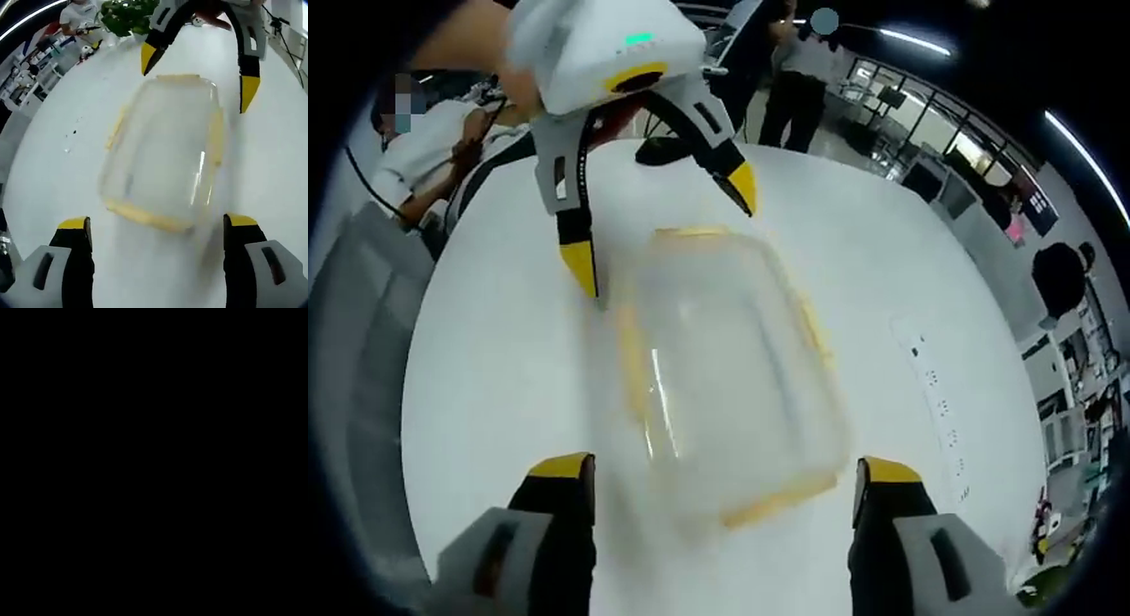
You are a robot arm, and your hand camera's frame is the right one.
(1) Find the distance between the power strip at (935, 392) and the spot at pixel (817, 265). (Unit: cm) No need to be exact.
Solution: 22cm
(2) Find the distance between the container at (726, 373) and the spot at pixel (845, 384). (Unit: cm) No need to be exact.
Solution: 11cm
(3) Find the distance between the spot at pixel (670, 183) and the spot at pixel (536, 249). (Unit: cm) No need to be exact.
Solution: 20cm
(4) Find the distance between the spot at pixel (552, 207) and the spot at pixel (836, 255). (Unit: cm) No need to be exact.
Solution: 32cm
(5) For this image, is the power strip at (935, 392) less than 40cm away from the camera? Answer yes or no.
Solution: Yes
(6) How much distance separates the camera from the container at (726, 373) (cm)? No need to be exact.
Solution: 21cm
